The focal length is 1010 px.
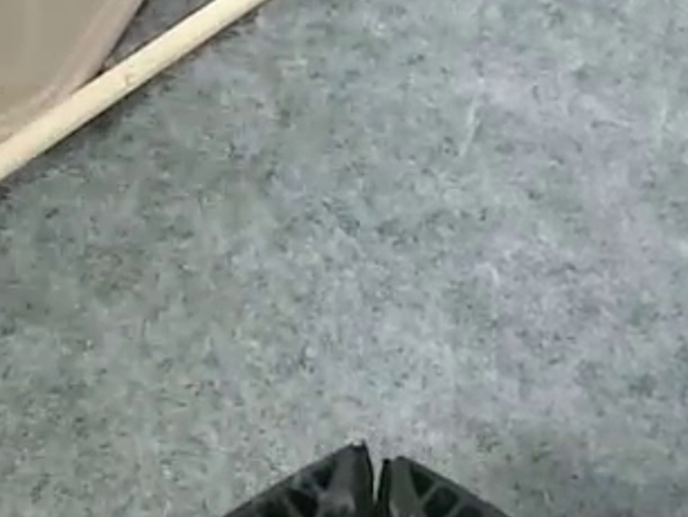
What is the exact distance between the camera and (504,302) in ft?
0.651

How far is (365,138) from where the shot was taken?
217 mm

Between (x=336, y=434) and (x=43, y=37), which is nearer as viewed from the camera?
(x=336, y=434)

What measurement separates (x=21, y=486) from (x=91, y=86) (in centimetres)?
8.3

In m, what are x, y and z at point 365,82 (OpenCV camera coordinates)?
(0.005, -0.039, 0.225)

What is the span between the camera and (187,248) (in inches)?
8.10

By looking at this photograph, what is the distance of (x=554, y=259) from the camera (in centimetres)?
20.2

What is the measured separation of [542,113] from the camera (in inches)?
8.66

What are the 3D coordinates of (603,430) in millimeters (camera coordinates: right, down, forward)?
(49, 32, 185)

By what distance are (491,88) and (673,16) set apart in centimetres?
4.9

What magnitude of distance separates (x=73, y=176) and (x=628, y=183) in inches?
4.51

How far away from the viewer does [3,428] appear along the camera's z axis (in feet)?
0.622

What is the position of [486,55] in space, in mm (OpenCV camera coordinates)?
(32, -46, 228)

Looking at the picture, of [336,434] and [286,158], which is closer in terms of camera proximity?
[336,434]

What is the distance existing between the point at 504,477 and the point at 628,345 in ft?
0.121

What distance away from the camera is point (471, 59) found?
0.747 feet

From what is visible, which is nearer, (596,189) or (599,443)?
(599,443)

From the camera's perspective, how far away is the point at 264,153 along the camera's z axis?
0.708 ft

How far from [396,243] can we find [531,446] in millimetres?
49

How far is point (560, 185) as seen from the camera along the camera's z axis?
0.211m

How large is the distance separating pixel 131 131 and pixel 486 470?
0.102 m
